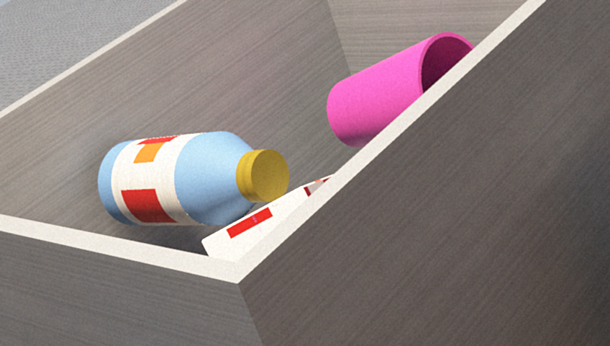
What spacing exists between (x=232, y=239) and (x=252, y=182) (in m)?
0.04

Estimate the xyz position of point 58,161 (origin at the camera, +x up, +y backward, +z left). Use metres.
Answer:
(0.007, -0.638, 0.155)

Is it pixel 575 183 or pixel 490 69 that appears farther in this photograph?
pixel 575 183

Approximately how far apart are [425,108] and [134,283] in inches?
5.58

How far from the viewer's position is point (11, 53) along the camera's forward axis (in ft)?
15.62

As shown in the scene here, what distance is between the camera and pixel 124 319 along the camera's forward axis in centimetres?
43.0

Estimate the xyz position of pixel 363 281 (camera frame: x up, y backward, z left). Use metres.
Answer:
(-0.044, -0.408, -0.024)

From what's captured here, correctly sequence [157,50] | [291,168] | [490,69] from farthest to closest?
1. [291,168]
2. [157,50]
3. [490,69]

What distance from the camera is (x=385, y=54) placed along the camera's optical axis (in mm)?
803

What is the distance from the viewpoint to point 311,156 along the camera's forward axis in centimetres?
81.2

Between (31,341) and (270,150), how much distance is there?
0.17 meters

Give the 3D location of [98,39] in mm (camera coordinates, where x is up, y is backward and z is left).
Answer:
(591, -4503, 916)

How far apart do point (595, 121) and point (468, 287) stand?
138 millimetres

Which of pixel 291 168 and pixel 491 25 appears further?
pixel 291 168

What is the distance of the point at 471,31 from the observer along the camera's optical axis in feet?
2.42

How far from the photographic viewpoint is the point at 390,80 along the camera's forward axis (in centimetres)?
69.3

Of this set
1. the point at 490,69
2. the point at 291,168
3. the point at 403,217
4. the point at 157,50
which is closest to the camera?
the point at 403,217

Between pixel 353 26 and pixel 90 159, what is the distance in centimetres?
25.8

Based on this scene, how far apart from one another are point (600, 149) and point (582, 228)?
44mm

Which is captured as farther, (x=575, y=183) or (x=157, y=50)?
(x=157, y=50)

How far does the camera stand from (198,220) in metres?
0.60

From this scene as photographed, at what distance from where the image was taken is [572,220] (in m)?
0.54

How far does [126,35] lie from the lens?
0.68 meters
